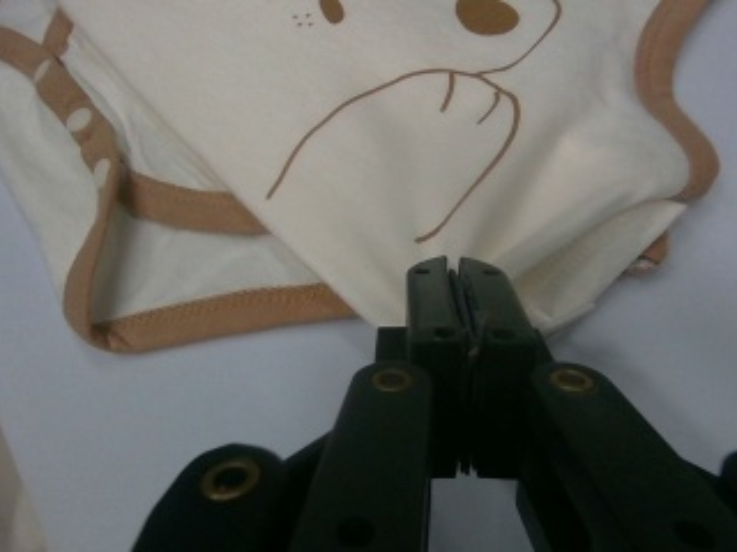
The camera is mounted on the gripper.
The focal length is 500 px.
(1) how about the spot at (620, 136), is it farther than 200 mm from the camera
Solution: Nope.
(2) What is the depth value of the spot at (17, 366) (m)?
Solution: About 0.14 m from the camera.
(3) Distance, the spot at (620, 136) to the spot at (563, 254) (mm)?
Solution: Close to 45 mm.
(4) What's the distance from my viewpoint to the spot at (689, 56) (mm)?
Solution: I'd estimate 143 mm.
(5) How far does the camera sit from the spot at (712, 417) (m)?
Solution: The camera is 0.11 m from the spot at (712, 417).
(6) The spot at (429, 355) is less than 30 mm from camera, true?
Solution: Nope.
